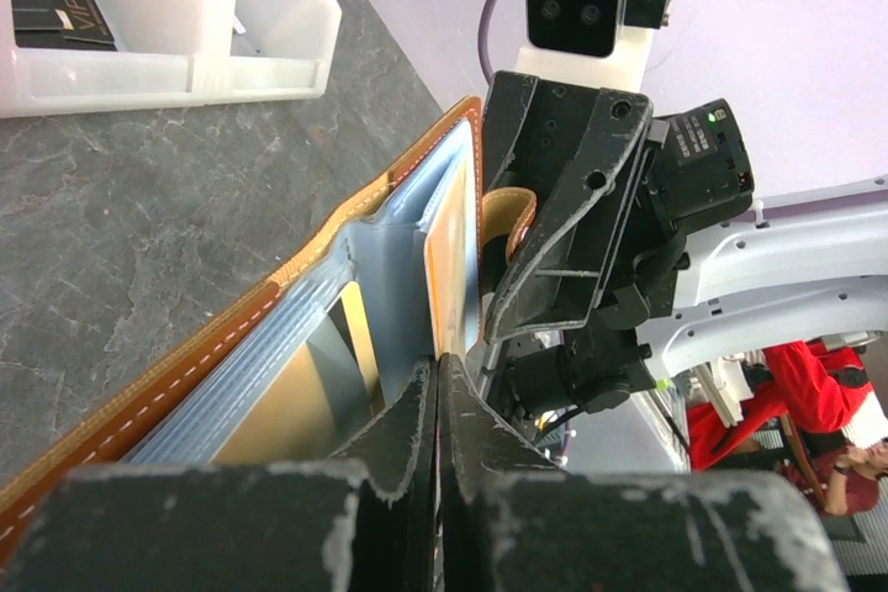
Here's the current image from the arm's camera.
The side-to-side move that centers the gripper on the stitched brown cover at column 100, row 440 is 4.7 centimeters left.
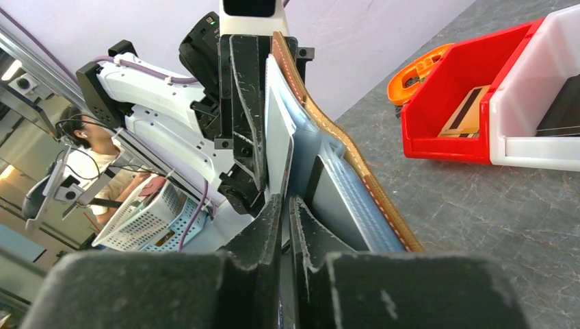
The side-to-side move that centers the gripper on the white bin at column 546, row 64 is 28.4 centimeters right.
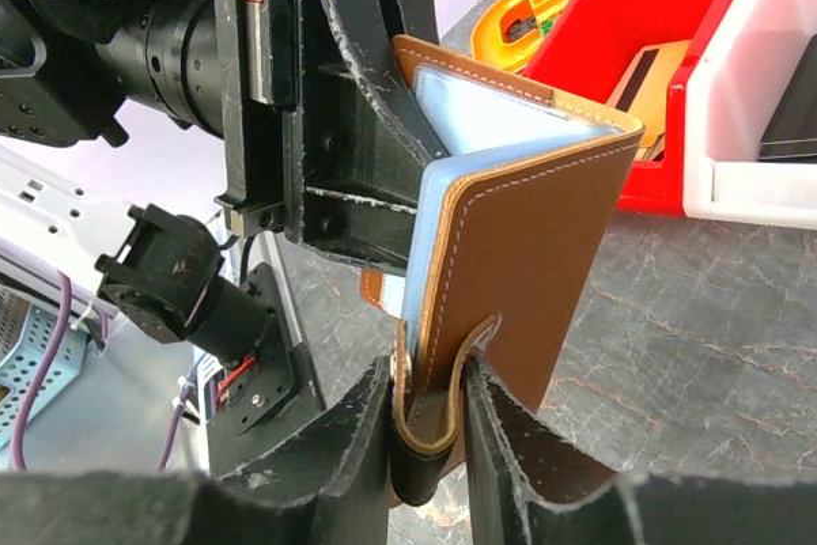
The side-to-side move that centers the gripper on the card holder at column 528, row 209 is 2.2 centimeters right.
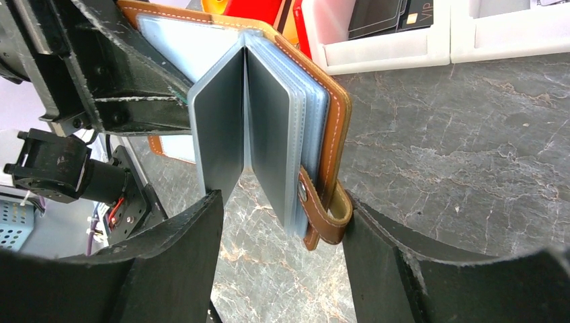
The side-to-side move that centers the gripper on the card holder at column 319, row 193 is 1.7 centimeters right.
